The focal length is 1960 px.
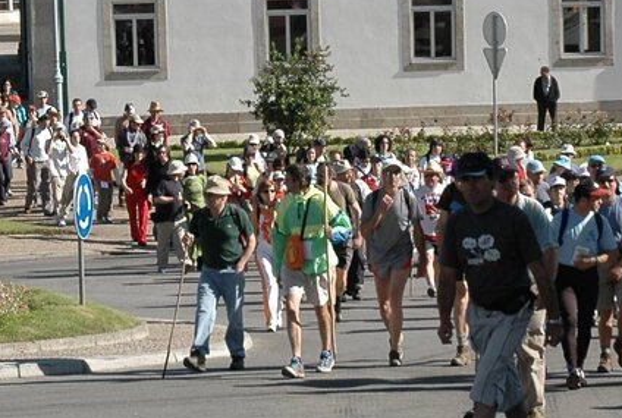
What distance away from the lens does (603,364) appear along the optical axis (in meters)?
15.4

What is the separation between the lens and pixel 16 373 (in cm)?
1613

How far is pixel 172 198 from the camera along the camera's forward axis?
24.1 m

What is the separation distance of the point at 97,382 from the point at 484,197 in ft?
19.2

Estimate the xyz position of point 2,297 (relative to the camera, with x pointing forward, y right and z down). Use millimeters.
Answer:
(18135, -2865, 817)

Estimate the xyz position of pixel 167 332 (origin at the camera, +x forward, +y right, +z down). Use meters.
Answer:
(18.74, -1.37, 1.18)

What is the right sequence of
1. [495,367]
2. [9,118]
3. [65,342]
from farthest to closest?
[9,118], [65,342], [495,367]

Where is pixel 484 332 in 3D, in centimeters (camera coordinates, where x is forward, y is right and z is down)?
(1077, 95, 67)

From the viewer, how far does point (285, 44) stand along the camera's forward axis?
136 feet

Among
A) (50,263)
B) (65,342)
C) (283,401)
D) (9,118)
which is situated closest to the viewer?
(283,401)

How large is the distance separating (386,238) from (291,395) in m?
2.23

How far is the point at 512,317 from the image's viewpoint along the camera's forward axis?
10.7m

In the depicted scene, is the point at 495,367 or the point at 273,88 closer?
the point at 495,367

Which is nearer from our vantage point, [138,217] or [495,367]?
[495,367]

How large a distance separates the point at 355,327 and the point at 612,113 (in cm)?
2407

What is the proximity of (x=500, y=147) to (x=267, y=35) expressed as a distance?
752 centimetres

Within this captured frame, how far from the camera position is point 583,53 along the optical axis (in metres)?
42.1

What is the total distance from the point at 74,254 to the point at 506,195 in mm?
16294

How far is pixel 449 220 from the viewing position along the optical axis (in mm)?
10917

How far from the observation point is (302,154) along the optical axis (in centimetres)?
2374

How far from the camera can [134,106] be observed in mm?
40967

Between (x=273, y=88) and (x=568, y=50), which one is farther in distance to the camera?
(x=568, y=50)

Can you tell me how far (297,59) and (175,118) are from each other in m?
8.17
